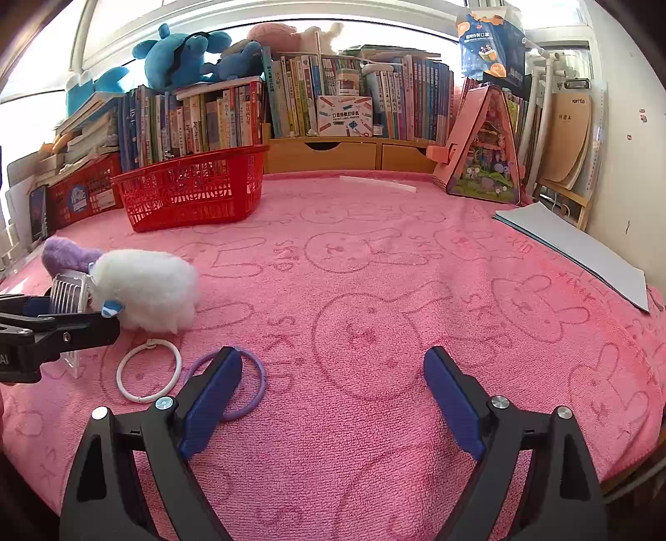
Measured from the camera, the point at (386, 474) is 74 mm away.
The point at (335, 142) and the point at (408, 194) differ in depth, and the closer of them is the point at (408, 194).
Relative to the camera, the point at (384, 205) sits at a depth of 338 mm.
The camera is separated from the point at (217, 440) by 82 mm.
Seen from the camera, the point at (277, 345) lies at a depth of 130 mm.
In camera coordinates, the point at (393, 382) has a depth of 110 mm.
